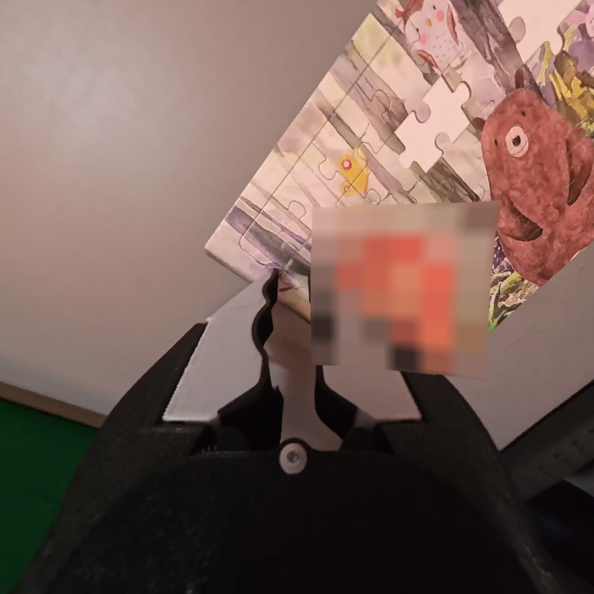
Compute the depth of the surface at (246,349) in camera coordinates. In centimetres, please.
Roughly 8.3 centimetres from the viewpoint.

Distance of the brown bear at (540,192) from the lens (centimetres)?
Depth: 16.4 centimetres.

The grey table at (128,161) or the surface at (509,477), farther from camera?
Looks like the surface at (509,477).

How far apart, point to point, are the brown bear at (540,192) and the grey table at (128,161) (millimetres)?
That's roughly 246 millimetres.

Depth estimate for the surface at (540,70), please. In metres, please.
Estimated at 0.135 metres.

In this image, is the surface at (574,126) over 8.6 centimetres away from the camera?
Yes.

